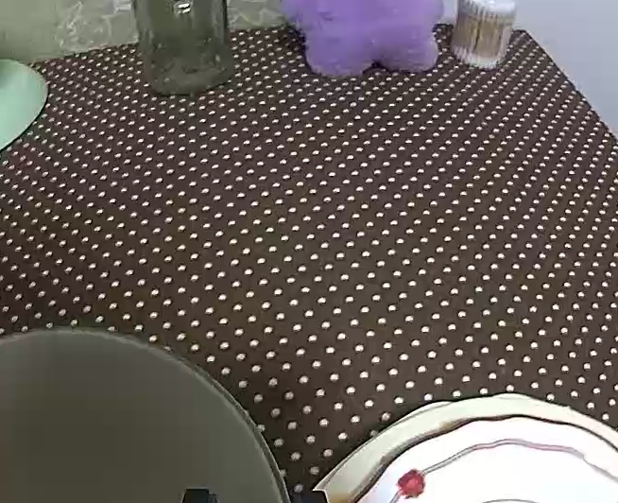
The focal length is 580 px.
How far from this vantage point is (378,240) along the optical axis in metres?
0.37

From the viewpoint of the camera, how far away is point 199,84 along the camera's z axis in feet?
1.53

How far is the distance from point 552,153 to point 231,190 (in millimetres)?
260

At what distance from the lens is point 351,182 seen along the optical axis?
1.334 ft

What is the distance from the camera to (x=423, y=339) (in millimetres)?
321

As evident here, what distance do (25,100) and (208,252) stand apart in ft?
0.82

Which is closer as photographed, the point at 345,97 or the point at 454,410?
the point at 454,410

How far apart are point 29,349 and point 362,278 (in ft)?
0.76

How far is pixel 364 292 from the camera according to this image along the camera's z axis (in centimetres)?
34.2

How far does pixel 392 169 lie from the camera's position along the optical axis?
16.44 inches

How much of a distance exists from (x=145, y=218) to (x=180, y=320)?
0.09 metres

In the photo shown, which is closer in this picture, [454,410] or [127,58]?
[454,410]

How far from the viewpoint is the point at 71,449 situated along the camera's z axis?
0.473ft

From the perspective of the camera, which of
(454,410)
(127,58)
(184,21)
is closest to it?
(454,410)

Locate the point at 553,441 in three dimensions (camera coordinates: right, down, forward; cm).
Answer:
(10.9, 7.8, 22.9)

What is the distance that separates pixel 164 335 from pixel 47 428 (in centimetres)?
17.3

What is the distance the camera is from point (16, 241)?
0.36m

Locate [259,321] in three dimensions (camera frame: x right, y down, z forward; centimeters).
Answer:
(-2.8, 3.9, 32.5)

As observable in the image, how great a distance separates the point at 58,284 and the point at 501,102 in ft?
1.28

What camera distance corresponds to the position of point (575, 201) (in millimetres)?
409

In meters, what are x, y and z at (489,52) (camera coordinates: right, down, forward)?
(0.172, -0.193, 0.514)

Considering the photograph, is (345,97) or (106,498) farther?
(345,97)

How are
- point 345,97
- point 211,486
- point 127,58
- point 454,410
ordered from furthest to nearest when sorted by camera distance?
point 127,58 → point 345,97 → point 454,410 → point 211,486
